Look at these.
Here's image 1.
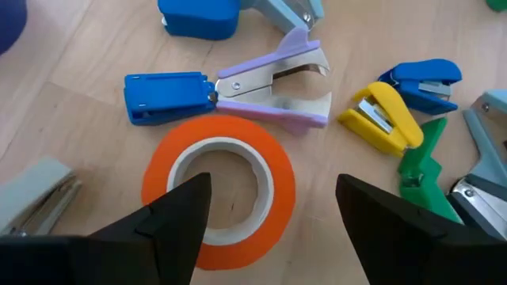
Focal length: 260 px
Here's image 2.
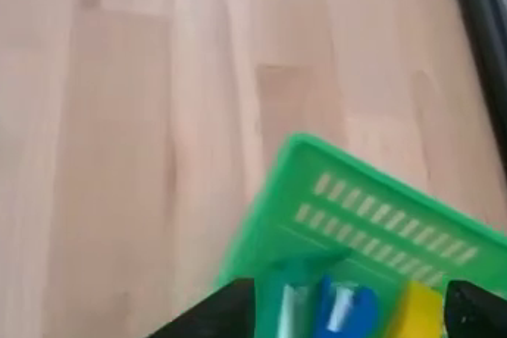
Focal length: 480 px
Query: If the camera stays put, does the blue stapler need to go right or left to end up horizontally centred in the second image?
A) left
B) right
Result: A)
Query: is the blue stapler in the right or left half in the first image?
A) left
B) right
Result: A)
